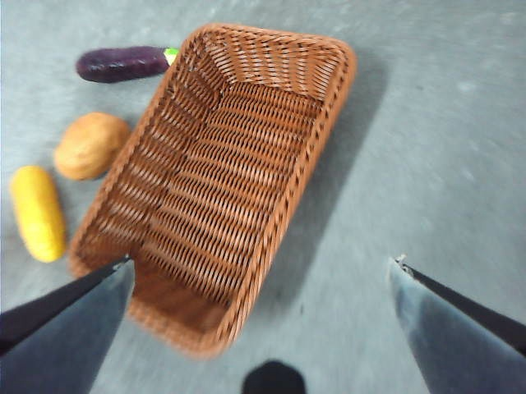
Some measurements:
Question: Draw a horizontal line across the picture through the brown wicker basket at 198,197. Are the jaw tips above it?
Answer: No.

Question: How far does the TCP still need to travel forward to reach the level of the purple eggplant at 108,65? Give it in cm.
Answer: 35.8 cm in the pointing direction.

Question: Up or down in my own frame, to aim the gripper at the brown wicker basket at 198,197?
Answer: Move down.

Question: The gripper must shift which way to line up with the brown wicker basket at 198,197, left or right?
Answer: My answer: left.

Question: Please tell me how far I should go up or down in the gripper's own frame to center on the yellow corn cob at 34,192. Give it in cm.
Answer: The gripper's vertical error to the yellow corn cob at 34,192, expressed in its own frame, is 7.6 cm down.

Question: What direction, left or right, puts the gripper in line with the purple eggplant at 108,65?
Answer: That's left.

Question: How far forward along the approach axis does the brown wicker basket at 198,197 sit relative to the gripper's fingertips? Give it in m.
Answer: I'd say 0.230 m.

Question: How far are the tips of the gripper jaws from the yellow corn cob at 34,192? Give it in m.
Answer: The yellow corn cob at 34,192 is 0.391 m away.

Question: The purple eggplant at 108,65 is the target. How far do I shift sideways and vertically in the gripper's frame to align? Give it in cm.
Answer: Shift 19.2 cm to the left and 5.7 cm up.

